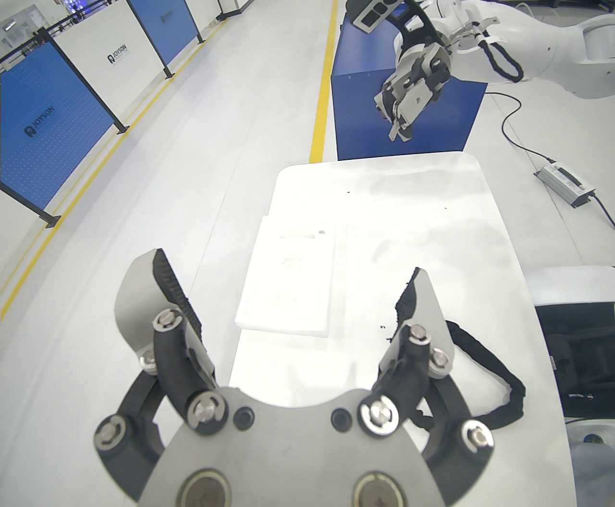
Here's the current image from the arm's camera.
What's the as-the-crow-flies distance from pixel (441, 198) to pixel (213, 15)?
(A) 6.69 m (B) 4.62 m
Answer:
A
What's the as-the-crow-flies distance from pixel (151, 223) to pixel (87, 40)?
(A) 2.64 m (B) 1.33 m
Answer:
A
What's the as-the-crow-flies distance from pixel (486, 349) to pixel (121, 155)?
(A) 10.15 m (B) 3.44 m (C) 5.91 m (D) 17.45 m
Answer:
B
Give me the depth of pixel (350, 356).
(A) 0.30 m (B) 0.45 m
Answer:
B
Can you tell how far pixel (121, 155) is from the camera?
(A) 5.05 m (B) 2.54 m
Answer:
B
